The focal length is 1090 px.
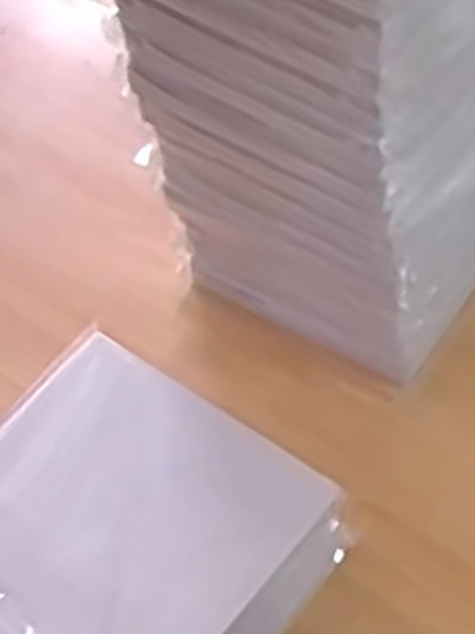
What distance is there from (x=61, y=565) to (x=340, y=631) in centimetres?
15.3

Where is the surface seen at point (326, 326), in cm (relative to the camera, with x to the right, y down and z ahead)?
(4.9, 0.6, 60.3)

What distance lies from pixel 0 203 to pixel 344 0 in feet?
1.361

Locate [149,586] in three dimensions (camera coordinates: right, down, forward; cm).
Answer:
(-3.8, 11.6, 46.1)

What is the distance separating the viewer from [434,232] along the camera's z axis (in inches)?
21.75

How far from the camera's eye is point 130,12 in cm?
51.5

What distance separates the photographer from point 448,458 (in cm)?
60.6

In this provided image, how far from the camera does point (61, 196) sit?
77.1cm

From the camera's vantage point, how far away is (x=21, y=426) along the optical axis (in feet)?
1.697

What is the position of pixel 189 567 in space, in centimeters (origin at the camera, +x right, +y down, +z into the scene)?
(-2.1, 10.9, 46.6)

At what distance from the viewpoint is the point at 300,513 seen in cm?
47.7

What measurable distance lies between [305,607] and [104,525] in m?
0.118

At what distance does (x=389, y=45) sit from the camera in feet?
1.380

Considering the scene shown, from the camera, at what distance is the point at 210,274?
2.119 ft

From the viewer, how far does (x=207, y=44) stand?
508mm

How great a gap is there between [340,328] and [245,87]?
14.8 centimetres
